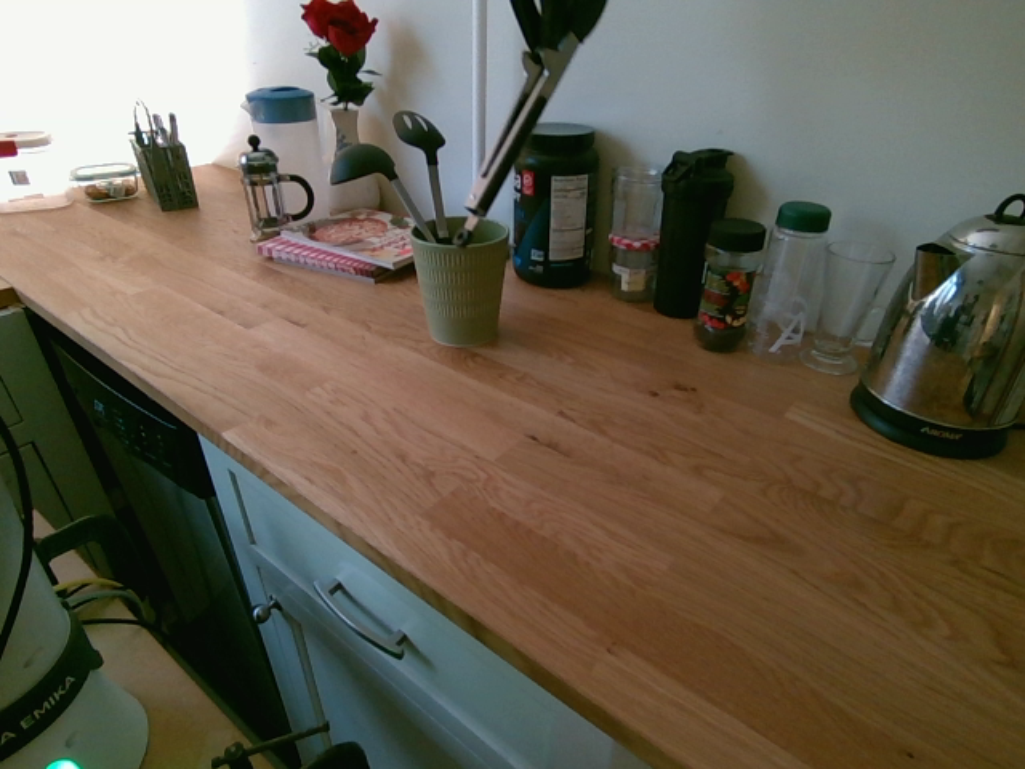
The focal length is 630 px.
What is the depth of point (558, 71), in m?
0.638
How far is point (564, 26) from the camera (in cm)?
61.0
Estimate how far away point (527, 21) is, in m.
0.615
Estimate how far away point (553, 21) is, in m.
0.597
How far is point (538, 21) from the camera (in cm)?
61.4
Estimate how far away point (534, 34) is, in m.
0.621
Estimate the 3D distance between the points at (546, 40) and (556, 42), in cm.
1.1
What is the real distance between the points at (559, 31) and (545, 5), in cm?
2.7
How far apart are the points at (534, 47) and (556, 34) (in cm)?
3.3
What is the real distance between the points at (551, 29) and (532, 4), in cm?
2.9
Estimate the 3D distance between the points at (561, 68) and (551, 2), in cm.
6.6
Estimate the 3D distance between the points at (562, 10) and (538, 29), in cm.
3.2
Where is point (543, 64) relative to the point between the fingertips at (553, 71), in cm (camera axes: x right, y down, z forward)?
-1.0, -0.3, -0.8
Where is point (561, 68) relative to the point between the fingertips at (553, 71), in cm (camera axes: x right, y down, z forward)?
0.7, 0.2, -1.1
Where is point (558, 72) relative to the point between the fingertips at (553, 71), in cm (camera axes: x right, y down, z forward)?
0.4, 0.7, -1.1
